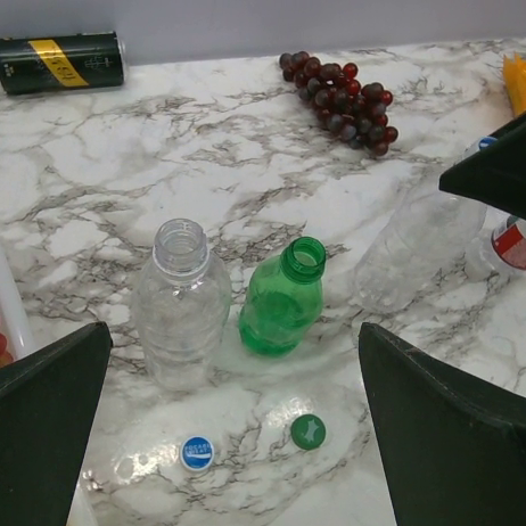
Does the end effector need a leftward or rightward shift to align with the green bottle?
right
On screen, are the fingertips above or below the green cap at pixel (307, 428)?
above
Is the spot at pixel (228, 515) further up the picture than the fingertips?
no
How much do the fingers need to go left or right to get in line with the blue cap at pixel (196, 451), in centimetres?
left 3.9
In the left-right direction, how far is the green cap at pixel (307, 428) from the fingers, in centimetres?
right 5.6
